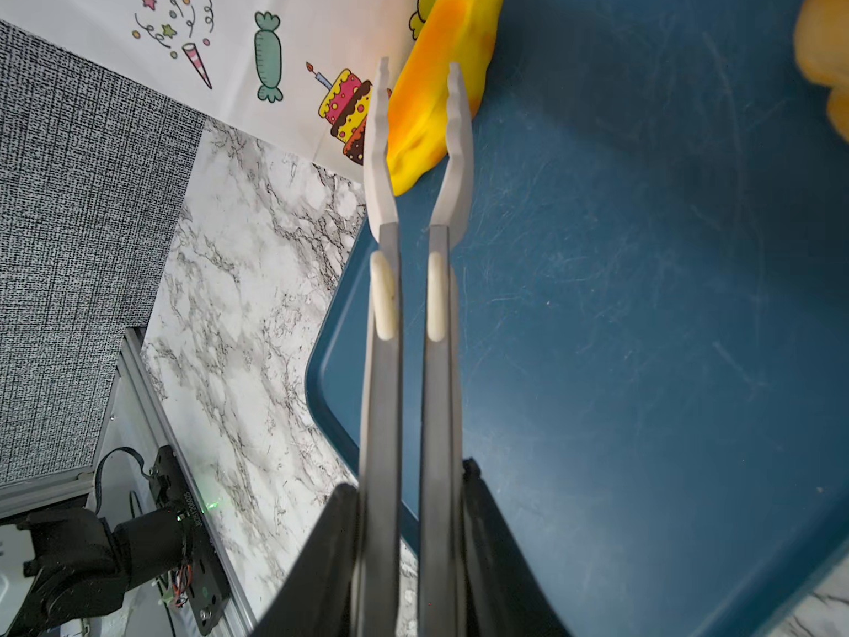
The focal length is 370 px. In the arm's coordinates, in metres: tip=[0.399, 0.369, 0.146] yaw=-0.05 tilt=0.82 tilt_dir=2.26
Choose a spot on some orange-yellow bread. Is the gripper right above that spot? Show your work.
Orange-yellow bread: pixel (434, 89)
Spot straight below the gripper: (547, 420)
Error right in the image ≈ -0.040 m
Error up in the image ≈ 0.164 m
Image right, in the arm's axes = (cos(yaw), sin(yaw)) = (cos(-0.05), sin(-0.05)) = (0.999, -0.050)
Image up, in the arm's axes = (-sin(yaw), cos(yaw)) = (0.050, 0.999)
Move = error right × image right + error up × image up = -0.040 × (0.999, -0.050) + 0.164 × (0.050, 0.999) = (-0.032, 0.166) m
New position = tip + move = (0.399, 0.369) + (-0.032, 0.166) = (0.367, 0.535) m
Distance to move = √((-0.032)² + 0.166²) = 0.169 m
Lined up (within 0.02 m)? 0.169 ≥ 0.02, so no
